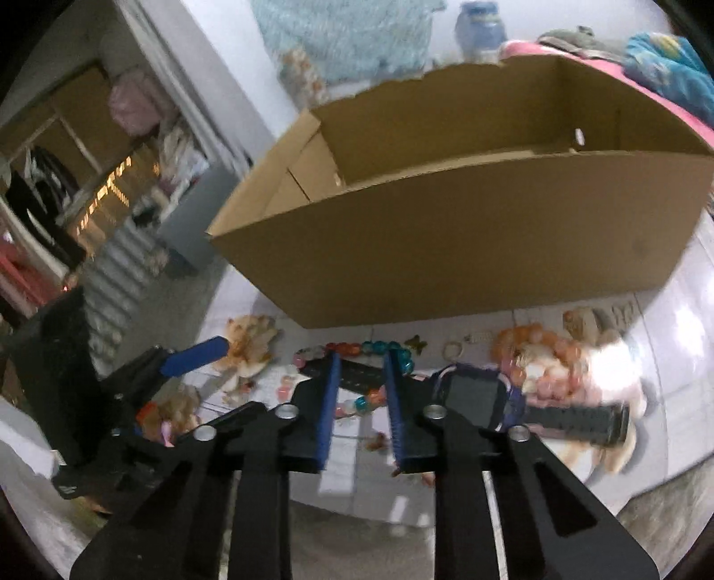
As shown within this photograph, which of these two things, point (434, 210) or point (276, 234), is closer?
point (434, 210)

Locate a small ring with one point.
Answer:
(451, 347)

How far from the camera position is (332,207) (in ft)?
0.383

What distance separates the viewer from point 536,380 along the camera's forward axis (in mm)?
136

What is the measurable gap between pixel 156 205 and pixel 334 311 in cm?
192.2

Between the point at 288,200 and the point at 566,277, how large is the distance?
21.8 centimetres

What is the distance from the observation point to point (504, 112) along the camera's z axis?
20.1 cm

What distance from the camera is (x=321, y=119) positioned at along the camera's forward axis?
24.4 centimetres

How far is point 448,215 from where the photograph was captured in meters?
0.111

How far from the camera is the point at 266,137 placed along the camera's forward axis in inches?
64.90

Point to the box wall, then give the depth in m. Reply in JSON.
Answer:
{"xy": [446, 250], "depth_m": 0.129}

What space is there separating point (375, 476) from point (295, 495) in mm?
62

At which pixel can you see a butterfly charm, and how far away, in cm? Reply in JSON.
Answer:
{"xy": [415, 343], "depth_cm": 18.6}

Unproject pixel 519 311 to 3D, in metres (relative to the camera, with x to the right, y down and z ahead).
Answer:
(0.104, 0.011, 0.165)

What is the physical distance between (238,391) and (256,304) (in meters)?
0.098

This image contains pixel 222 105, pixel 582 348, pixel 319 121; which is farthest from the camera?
pixel 222 105

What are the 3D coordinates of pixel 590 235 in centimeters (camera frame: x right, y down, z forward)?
(11.1, -3.0, 9.8)

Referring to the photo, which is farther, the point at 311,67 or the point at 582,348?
the point at 311,67

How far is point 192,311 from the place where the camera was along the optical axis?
1.325 metres

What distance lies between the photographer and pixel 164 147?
1.463 m
